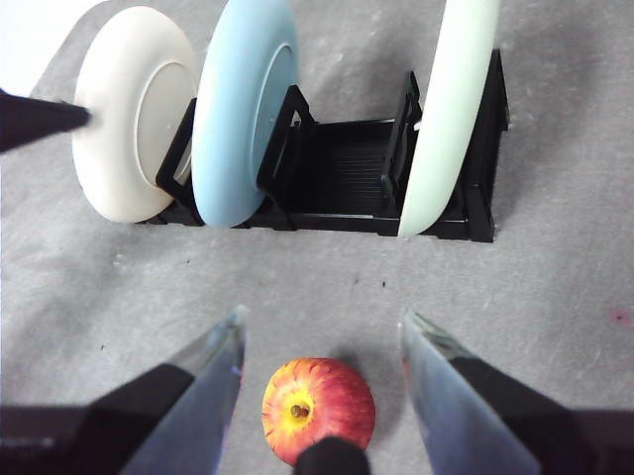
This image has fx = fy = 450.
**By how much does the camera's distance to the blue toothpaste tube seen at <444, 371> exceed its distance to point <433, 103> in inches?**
No blue toothpaste tube in view.

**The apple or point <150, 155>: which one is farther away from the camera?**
Point <150, 155>.

